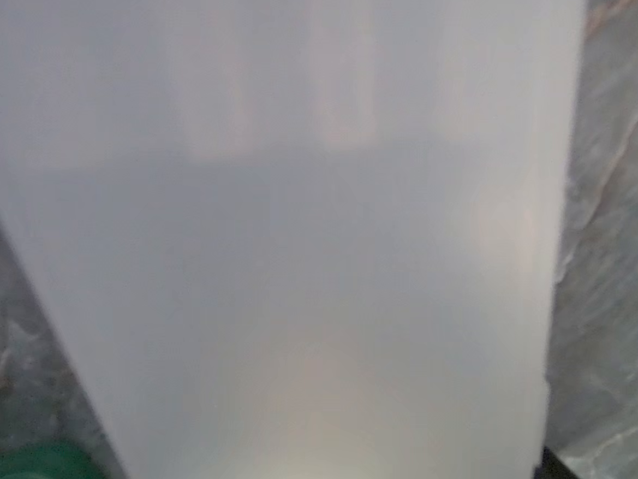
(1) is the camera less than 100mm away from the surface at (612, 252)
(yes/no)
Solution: Yes
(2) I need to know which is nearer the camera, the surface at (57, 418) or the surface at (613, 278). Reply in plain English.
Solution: The surface at (613, 278) is nearer the lens.
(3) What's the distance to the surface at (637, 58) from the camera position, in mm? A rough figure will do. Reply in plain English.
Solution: Roughly 57mm from the viewpoint.
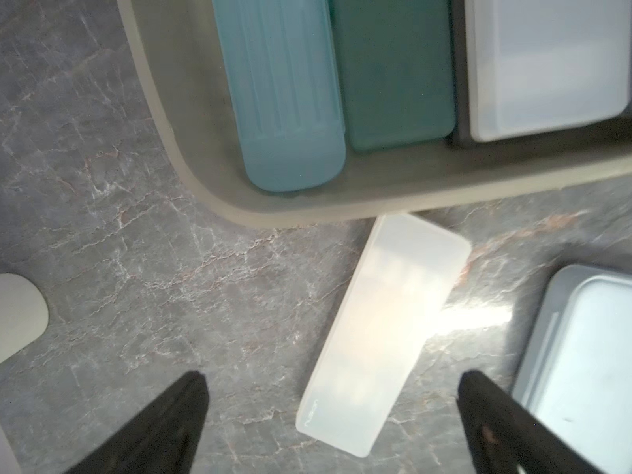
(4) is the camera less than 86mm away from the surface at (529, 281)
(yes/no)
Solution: No
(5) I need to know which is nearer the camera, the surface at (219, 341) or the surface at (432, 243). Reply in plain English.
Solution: The surface at (432, 243) is nearer the lens.
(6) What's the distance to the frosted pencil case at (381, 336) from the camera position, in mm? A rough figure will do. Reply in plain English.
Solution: Roughly 207mm from the viewpoint.
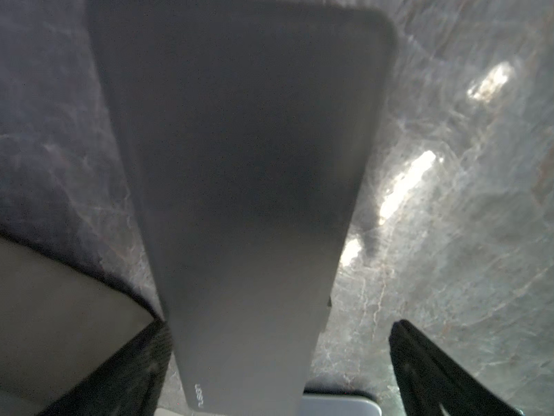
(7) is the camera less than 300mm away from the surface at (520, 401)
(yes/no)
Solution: Yes
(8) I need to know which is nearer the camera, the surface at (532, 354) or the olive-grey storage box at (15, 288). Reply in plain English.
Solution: The olive-grey storage box at (15, 288) is nearer the lens.
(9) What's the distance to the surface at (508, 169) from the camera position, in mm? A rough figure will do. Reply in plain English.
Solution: Roughly 83mm from the viewpoint.
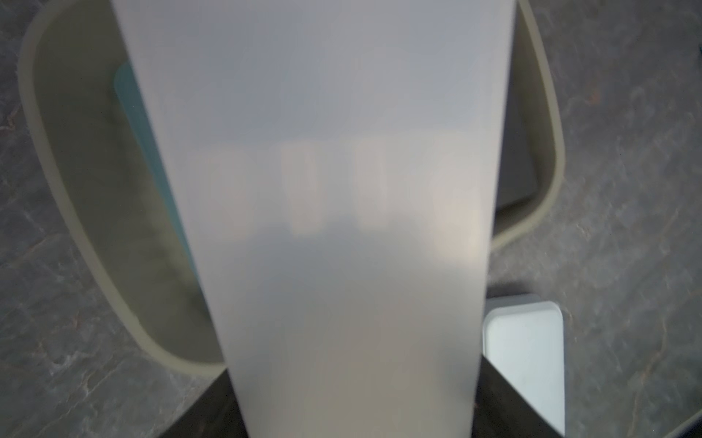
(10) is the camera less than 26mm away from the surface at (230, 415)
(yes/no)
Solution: No
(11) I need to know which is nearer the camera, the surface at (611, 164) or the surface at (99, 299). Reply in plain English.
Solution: The surface at (99, 299) is nearer the lens.
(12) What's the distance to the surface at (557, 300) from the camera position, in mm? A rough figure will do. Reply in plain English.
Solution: Roughly 278mm from the viewpoint.
